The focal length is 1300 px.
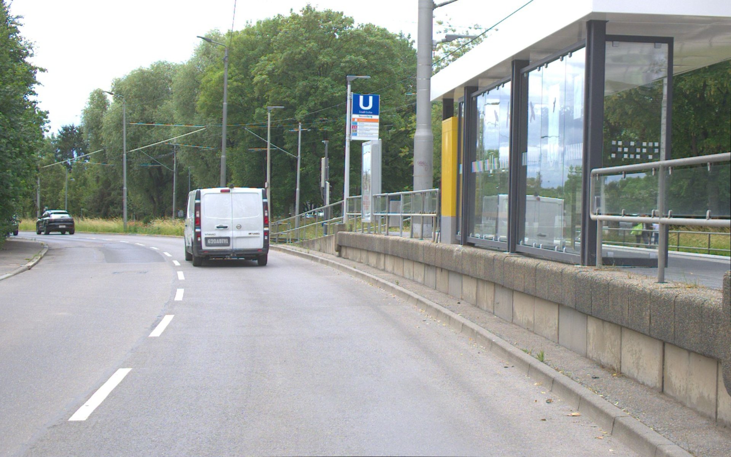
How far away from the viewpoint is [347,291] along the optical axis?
23292mm

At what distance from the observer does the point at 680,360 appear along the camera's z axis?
9.07m

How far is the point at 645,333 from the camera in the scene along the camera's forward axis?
9.62 meters

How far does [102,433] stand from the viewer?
29.0 ft

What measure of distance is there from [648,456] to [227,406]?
354 centimetres

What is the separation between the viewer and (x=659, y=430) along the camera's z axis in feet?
26.8

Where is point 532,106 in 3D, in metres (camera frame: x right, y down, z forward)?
(2.01, -1.39, 15.54)

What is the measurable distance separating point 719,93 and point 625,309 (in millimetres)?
39187

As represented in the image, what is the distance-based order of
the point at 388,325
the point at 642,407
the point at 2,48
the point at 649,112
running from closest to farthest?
the point at 642,407 → the point at 388,325 → the point at 2,48 → the point at 649,112

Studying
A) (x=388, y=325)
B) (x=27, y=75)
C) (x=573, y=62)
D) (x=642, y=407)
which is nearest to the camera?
(x=642, y=407)

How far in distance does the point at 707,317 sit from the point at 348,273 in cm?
2095

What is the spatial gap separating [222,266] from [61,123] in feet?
55.2

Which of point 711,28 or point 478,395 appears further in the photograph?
point 711,28

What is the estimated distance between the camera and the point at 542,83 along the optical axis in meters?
15.3

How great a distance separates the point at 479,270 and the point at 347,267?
43.2 ft

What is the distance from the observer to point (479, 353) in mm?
13691

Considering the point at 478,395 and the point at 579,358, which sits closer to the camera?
the point at 478,395

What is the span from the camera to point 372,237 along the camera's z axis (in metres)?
29.9

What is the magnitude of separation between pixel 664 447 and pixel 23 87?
35675 mm

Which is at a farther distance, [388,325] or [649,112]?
[649,112]

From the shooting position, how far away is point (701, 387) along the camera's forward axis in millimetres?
8611

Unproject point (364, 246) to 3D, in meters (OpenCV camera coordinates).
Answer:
(0.04, 0.53, 31.14)

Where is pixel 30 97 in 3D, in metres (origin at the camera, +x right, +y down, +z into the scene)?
(-10.52, -3.98, 41.25)
